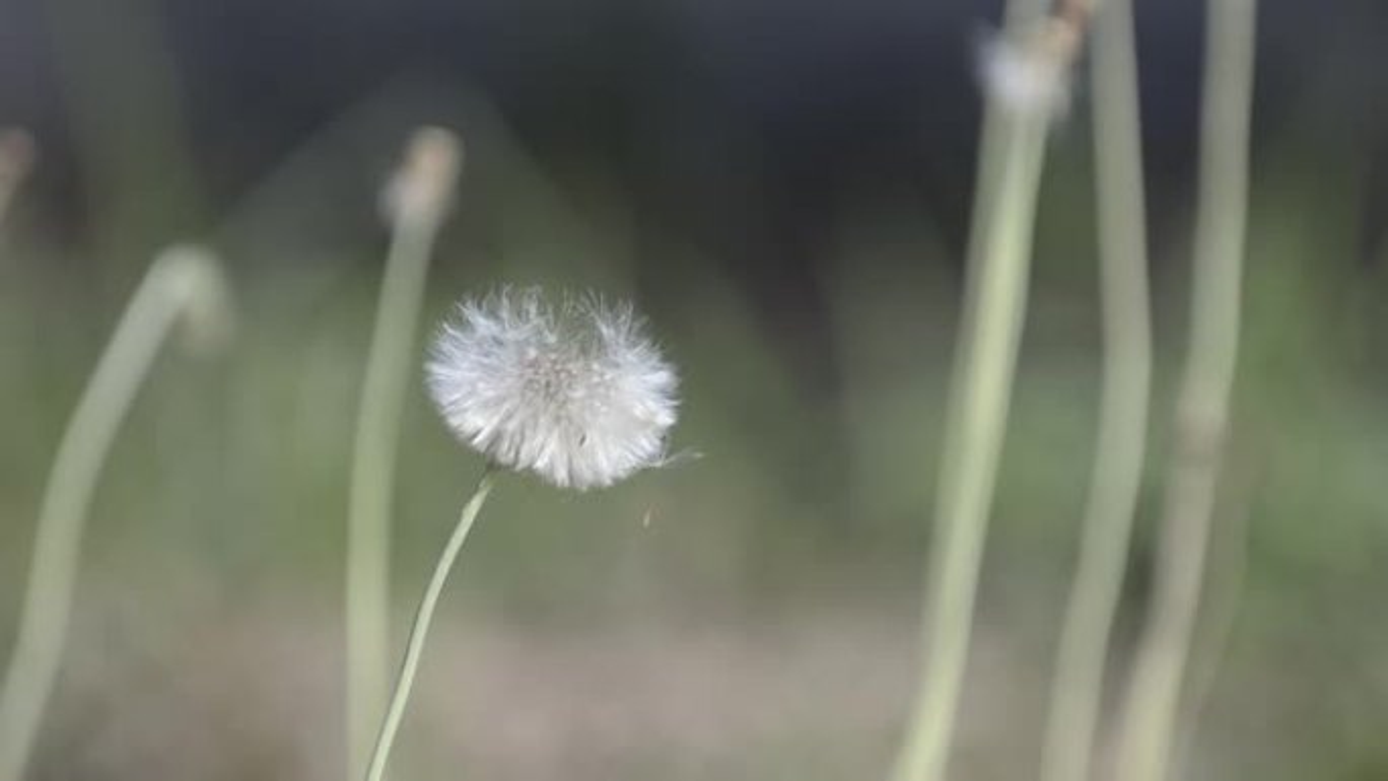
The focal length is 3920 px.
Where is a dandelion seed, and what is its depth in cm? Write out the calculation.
Pixel: (554, 388)
Edges: (435, 349), (672, 424)
Span in the image = sqrt((672 - 435)**2 + (424 - 349)**2) = 249 px
True span ~ 3.8 cm
Depth = focal length * true span / span in the image = 3920 * 3.8 / 249 = 59.8 cm
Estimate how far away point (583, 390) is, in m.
0.60
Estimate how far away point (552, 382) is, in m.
0.60
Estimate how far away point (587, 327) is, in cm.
62.0
